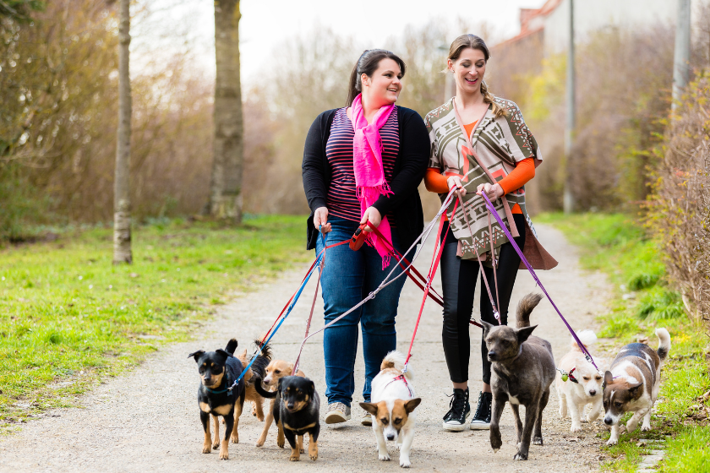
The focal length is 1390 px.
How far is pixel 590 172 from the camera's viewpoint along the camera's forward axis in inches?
1758

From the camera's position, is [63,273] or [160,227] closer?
[63,273]

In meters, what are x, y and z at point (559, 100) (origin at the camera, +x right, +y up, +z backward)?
(9.32, 6.17, -63.28)

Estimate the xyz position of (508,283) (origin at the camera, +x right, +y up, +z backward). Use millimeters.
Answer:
(934, -286, -8477)

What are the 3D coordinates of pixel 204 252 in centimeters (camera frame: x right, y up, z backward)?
(-263, -27, -2430)

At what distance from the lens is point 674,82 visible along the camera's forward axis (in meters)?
19.8

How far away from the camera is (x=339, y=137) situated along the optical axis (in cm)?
856

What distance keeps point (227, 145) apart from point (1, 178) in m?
8.95

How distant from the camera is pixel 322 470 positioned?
723cm

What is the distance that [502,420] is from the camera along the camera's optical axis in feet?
30.2

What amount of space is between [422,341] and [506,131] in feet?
17.8

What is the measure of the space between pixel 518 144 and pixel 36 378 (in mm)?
3925

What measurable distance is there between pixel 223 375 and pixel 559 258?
18814 mm

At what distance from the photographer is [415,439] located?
27.2 ft

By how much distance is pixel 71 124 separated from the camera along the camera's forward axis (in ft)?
100

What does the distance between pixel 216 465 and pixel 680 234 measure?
6793 millimetres

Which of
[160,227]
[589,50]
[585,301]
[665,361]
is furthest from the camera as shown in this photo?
[589,50]

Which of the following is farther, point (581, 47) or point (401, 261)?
point (581, 47)

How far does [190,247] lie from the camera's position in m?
25.5

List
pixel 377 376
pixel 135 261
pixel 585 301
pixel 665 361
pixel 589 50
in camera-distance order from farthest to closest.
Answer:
pixel 589 50 > pixel 135 261 > pixel 585 301 > pixel 665 361 > pixel 377 376

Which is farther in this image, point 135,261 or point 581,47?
point 581,47

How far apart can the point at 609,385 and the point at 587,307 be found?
8732mm

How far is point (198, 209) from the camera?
4359 cm
